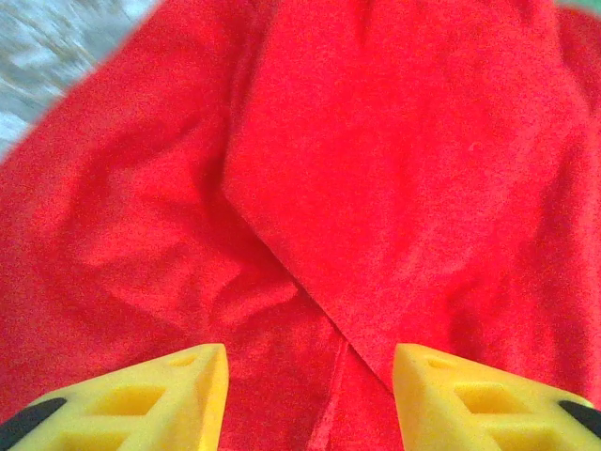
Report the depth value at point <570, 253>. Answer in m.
0.167 meters
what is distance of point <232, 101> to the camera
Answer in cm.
16.3 centimeters
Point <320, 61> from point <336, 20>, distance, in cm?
1.9 centimeters
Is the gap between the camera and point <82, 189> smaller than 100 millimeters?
No
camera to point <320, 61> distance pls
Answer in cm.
15.3 centimeters
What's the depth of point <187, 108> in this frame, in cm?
16.6 centimeters
